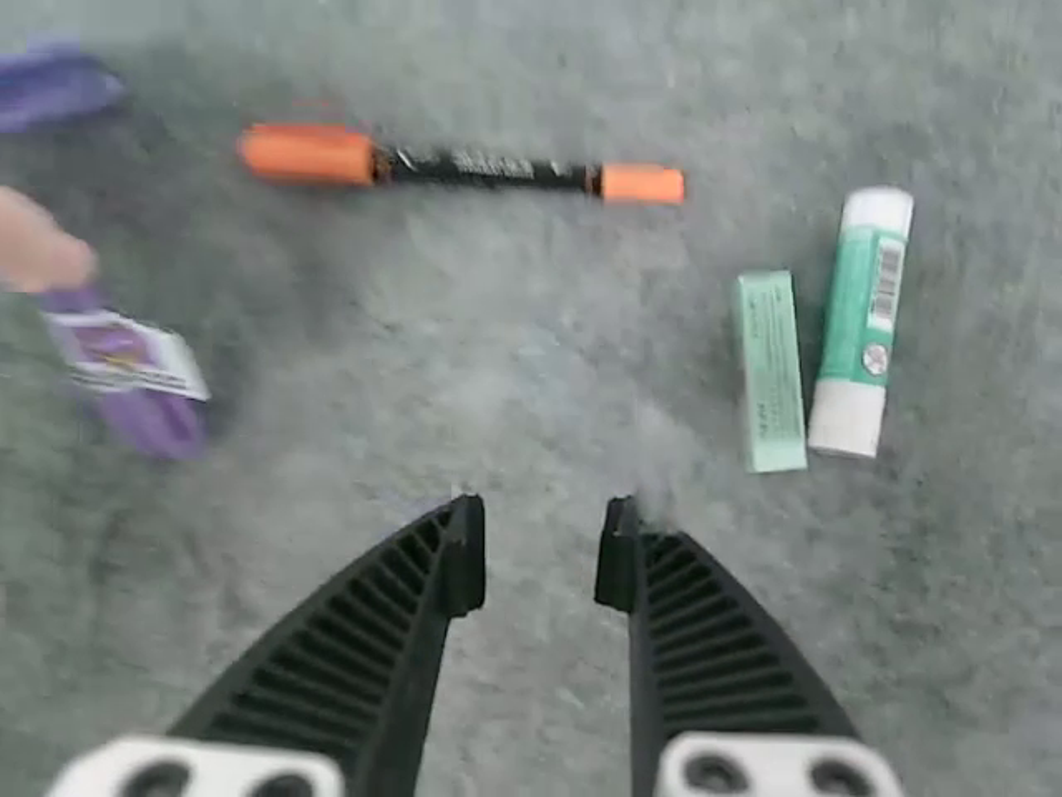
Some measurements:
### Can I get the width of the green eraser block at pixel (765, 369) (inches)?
Somewhere near 0.7 inches.

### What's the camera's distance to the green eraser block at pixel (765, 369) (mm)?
That's 237 millimetres.

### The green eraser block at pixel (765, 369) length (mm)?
Somewhere around 63 millimetres.

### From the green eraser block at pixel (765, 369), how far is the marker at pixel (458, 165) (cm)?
About 12.3 centimetres, straight-line.

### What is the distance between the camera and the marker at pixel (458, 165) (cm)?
I'd say 25.5 centimetres.

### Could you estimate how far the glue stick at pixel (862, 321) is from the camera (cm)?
It's about 23.0 centimetres away.

